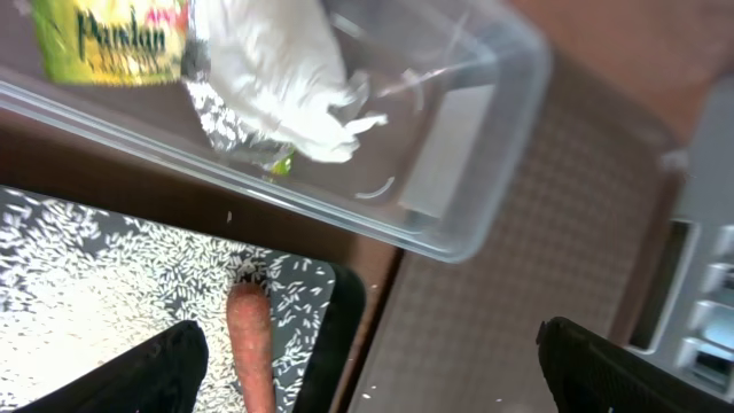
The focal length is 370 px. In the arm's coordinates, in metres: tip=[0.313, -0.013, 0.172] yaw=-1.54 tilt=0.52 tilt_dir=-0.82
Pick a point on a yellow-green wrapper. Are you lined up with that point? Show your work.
Yellow-green wrapper: at (112, 40)
Spot straight below the gripper: (267, 226)
Offset right in the picture ≈ -0.081 m
Offset up in the picture ≈ 0.109 m
Picture right, in the arm's axes = (cos(yaw), sin(yaw)) = (cos(-1.54), sin(-1.54)) = (0.031, -1.000)
Picture up, in the arm's axes = (-sin(yaw), cos(yaw)) = (1.000, 0.031)
Move = offset right * picture right + offset up * picture up = -0.081 * (0.031, -1.000) + 0.109 * (1.000, 0.031) = (0.106, 0.084) m
Target = tip + move = (0.313, -0.013) + (0.106, 0.084) = (0.419, 0.071) m
Distance to move = sqrt(0.106^2 + 0.084^2) = 0.135 m
Lined up (within 0.02 m)? 0.135 >= 0.02, so no
